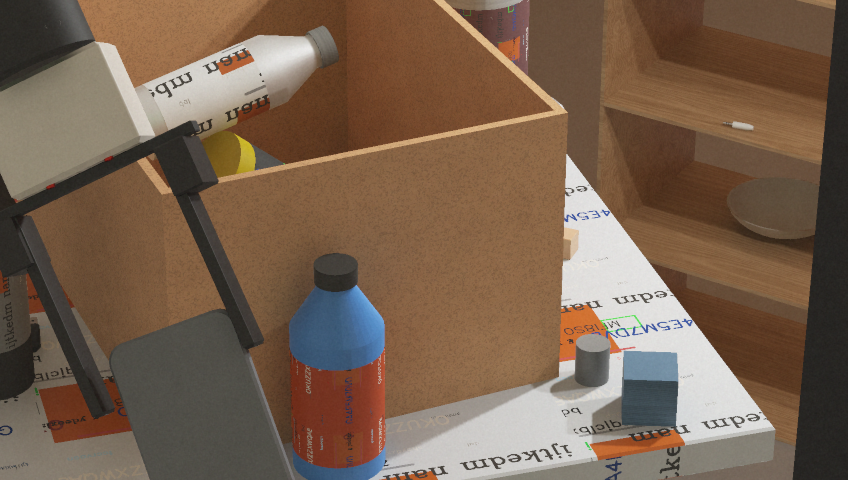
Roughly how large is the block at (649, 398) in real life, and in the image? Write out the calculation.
True size ≈ 5.3 cm
Edge pixels: (648, 425), (651, 352)
Apparent size = √((651 − 648)² + (425 − 352)²) = 73 px
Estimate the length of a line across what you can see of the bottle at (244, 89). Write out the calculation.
True size ≈ 5.4 cm
Edge pixels: (227, 48), (255, 115)
Apparent size = √((255 − 227)² + (115 − 48)²) = 73 px
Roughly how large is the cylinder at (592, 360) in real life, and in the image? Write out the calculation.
True size ≈ 3.8 cm
Edge pixels: (592, 334), (592, 386)
Apparent size = 386 − 334 = 52 px
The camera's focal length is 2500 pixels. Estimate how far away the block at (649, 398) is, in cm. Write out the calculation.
Depth = focal length × true size ÷ apparent size = 2500 × 5.3 ÷ 73 = 181.5 cm
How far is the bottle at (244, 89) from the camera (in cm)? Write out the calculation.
Depth = focal length × true size ÷ apparent size = 2500 × 5.4 ÷ 73 = 184.9 cm
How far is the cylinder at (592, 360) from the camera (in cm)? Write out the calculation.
Depth = focal length × true size ÷ apparent size = 2500 × 3.8 ÷ 52 = 182.7 cm
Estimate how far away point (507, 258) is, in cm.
179.2
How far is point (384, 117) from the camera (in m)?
2.072
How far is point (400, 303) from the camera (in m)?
1.771
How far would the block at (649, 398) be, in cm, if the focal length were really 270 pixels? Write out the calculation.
Depth = focal length × true size ÷ apparent size = 270 × 5.3 ÷ 73 = 19.6 cm
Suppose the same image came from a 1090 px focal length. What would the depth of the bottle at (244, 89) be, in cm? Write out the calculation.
Depth = focal length × true size ÷ apparent size = 1090 × 5.4 ÷ 73 = 80.6 cm
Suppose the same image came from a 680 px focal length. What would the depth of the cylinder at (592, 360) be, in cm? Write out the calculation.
Depth = focal length × true size ÷ apparent size = 680 × 3.8 ÷ 52 = 49.7 cm
